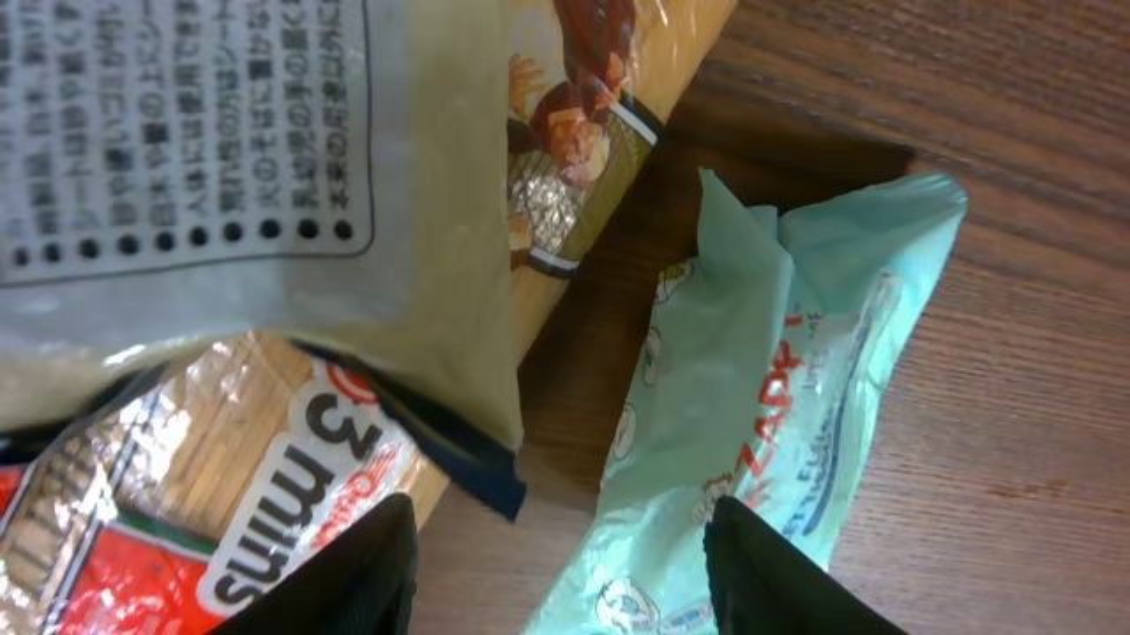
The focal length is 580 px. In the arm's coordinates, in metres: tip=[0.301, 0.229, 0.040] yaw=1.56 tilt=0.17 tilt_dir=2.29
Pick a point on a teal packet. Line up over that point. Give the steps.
Teal packet: pixel (774, 380)
Where the gripper would land: (535, 393)
Gap right in the image ≈ 0.039 m
Gap up in the image ≈ 0.021 m
Image right, in the arm's axes = (cos(yaw), sin(yaw)) = (cos(1.56), sin(1.56)) = (0.011, 1.000)
Image up, in the arm's axes = (-sin(yaw), cos(yaw)) = (-1.000, 0.011)
Move = gap right · image right + gap up · image up = 0.039 · (0.011, 1.000) + 0.021 · (-1.000, 0.011) = (-0.021, 0.039) m
Target = tip + move = (0.301, 0.229) + (-0.021, 0.039) = (0.280, 0.268) m
Length of the move = √((-0.021)² + 0.039²) = 0.044 m
Lined up to begin with (within 0.02 m)? 0.044 ≥ 0.02, so no
